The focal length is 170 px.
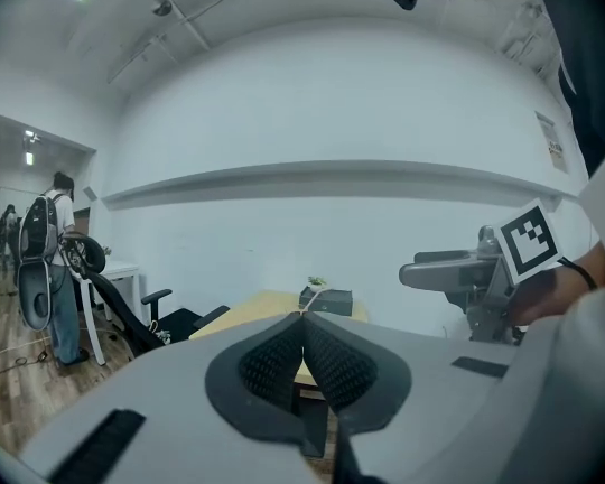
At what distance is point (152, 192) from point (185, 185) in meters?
0.480

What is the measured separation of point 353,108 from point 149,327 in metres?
1.795

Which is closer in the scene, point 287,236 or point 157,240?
point 287,236

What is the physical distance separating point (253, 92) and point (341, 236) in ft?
3.828

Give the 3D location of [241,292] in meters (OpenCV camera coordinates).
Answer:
(-0.409, 0.348, 1.082)

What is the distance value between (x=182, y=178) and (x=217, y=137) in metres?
0.414

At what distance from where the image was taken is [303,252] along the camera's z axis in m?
1.014

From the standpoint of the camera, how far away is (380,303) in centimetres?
94.0

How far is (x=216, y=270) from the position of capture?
111.7 centimetres

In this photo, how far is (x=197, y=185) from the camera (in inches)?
45.65

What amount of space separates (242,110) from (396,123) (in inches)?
38.56

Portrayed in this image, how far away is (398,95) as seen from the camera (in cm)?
74.8

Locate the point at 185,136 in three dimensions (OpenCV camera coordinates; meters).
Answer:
(-0.911, -0.820, 1.013)

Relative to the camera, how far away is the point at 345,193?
3.203 feet

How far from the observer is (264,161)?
35.02 inches

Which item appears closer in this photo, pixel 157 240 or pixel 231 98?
pixel 231 98

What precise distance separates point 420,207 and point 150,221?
217.5 centimetres

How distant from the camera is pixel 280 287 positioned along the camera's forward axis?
1036mm

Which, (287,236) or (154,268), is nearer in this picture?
(287,236)

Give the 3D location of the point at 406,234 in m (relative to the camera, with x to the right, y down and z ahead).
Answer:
(0.612, -0.038, 0.915)

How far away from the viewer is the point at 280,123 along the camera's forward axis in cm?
87.6
